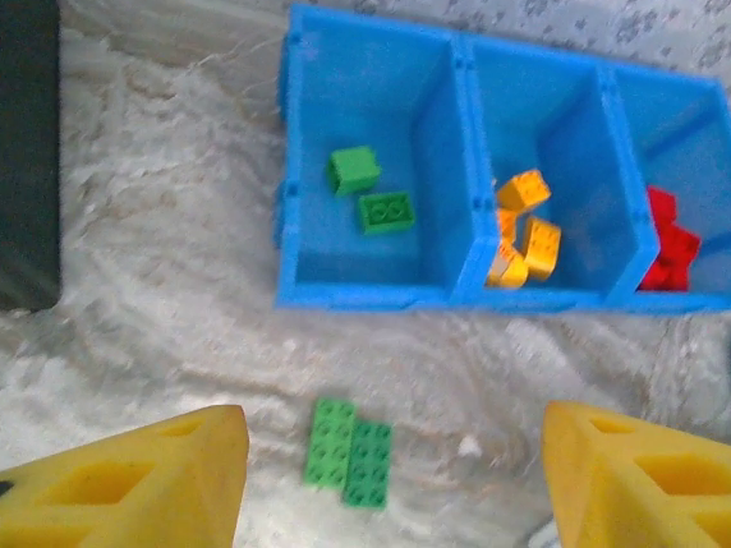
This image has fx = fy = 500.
Measured directly from the gripper's fingertips, is the green lego at <352, 170> more than 20 cm away? Answer yes or no.
=> Yes.
What lateral direction should the gripper take to retreat from the small green brick at <369, 465>?
=> right
The green lego at <352, 170> doesn't move. Which direction in the frame, up or down, does the small green brick at <369, 465> have to travel to reach it?
=> up
